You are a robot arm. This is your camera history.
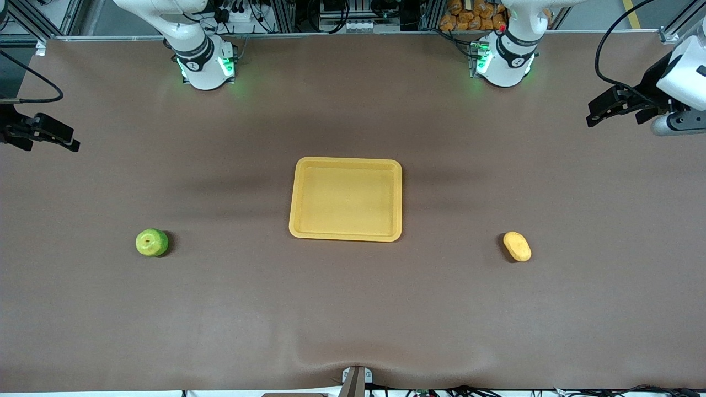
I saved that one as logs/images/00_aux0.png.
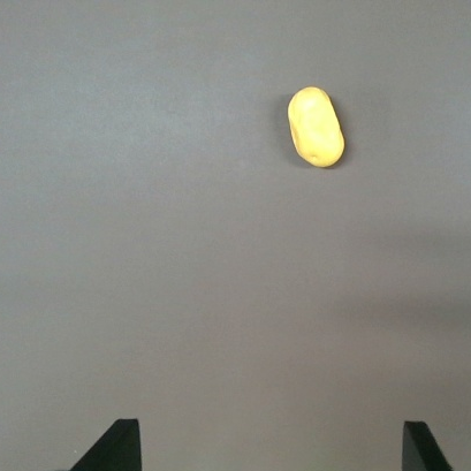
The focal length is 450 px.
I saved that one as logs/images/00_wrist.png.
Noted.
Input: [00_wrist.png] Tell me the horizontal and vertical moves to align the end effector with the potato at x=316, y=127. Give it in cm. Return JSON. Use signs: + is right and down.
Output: {"right_cm": 2.8, "down_cm": -20.8}
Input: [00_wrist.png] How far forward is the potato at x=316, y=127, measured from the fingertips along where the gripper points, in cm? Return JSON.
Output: {"answer_cm": 36.9}
